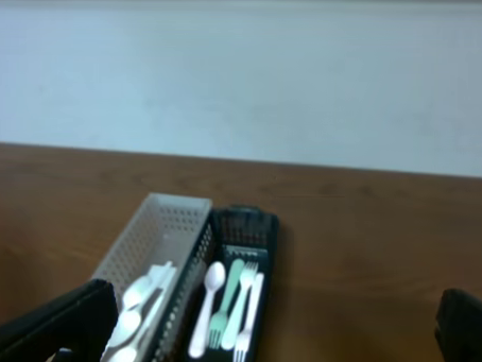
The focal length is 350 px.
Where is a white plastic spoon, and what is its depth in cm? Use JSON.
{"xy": [214, 279], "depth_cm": 57.6}
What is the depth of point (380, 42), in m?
0.64
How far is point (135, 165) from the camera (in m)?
0.85
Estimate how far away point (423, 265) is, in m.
0.60
